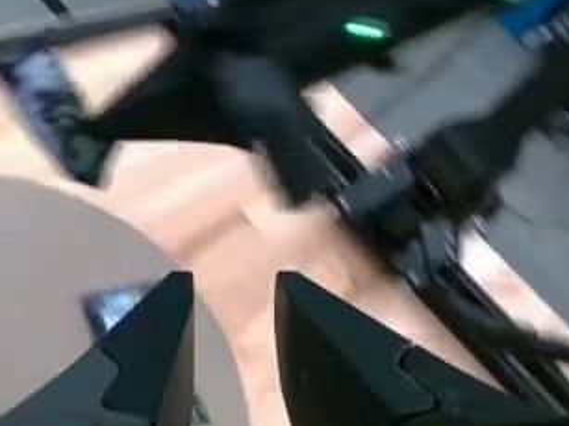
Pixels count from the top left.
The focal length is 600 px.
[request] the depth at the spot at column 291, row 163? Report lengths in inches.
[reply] 8.8 inches.
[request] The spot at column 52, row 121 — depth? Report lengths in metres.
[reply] 0.258 metres.
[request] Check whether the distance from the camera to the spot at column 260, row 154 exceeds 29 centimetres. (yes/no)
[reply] No.
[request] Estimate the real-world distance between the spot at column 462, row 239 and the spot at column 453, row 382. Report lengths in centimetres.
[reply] 74.8 centimetres.
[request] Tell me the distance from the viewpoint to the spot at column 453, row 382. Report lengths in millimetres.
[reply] 70 millimetres.
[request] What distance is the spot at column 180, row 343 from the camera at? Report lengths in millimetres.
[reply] 76 millimetres.
